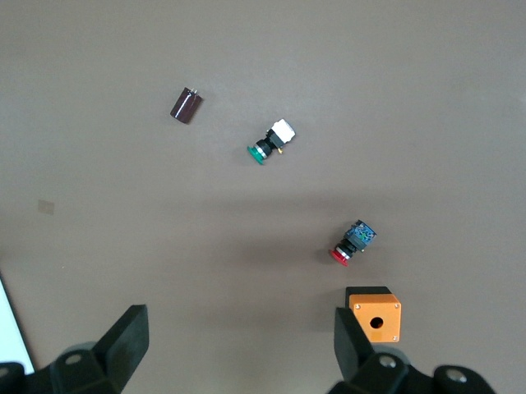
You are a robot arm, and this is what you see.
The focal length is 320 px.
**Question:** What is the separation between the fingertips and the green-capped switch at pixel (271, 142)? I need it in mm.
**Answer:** 386

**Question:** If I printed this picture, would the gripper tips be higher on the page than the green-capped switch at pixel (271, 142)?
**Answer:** no

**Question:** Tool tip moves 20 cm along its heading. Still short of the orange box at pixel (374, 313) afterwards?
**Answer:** yes

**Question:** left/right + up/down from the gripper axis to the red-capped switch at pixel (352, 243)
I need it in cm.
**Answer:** right: 16.3, down: 6.0

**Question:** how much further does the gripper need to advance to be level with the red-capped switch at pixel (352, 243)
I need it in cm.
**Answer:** 36.8

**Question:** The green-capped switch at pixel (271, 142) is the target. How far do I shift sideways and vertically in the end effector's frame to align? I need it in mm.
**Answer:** right: 25, up: 109

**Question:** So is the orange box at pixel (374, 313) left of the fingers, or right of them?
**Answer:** right

